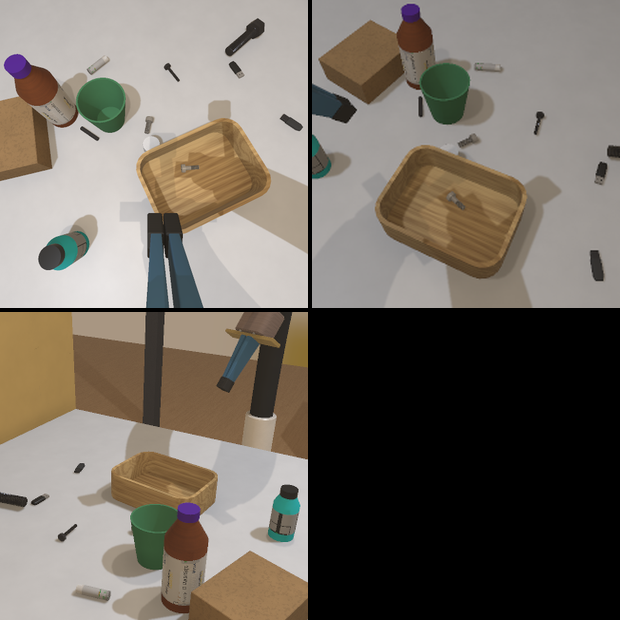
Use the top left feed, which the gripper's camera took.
<question>If the hand keeps moving straight where it points, how far until the fingertips are level with the bolt @ column 189, row 167?</question>
<answer>9.1 inches.</answer>
<question>How far is the cup from the tool's pointing line, up or down, in the wrist camera image?</question>
<answer>Up 2.1 inches.</answer>
<question>Left or right of the claw is the bin?</question>
<answer>Right.</answer>
<question>How far is the bottle @ column 63, row 250 from the end of the gripper fingers?</question>
<answer>8.1 inches.</answer>
<question>fingertips to the driver bit, forward component along the gripper's axis only?</question>
<answer>11.1 inches.</answer>
<question>is the bolt @ column 189, row 167 more right than the gripper fingers</question>
<answer>Yes.</answer>
<question>How distant is the cap from the gripper fingertips?</question>
<answer>9.7 inches.</answer>
<question>If I wanted my jaws lined up with the cup, how far would I slide sideways?</question>
<answer>Left 3.9 inches.</answer>
